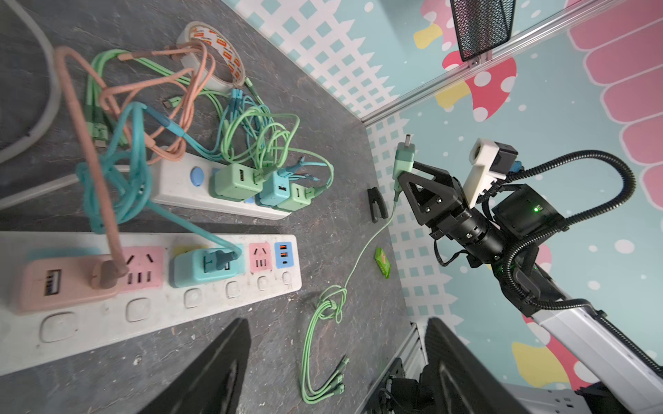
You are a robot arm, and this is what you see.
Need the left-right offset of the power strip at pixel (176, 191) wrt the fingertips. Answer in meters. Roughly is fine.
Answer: left: 0.16 meters
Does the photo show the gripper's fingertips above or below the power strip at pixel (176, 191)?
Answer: below
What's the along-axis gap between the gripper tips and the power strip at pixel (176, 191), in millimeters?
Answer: about 150 millimeters
